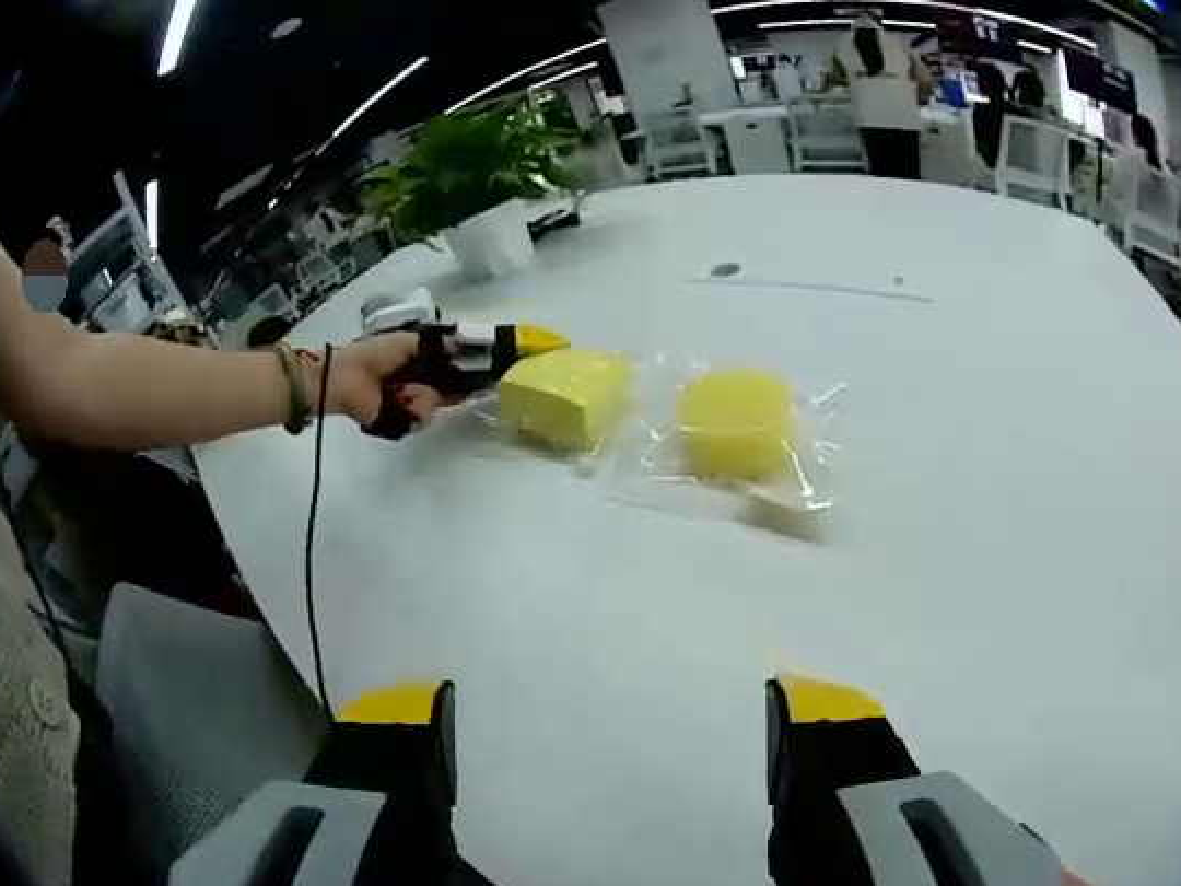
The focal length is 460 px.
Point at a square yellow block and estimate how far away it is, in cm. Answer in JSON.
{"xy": [567, 392], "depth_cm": 34.3}
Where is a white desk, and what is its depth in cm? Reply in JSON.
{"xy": [1000, 491], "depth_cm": 21.6}
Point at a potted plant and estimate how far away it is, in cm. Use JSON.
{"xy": [482, 184], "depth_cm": 63.3}
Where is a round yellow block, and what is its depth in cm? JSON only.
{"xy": [738, 421], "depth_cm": 27.9}
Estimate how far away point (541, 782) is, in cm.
19.9
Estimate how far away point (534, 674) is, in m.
0.244
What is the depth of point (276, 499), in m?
0.498
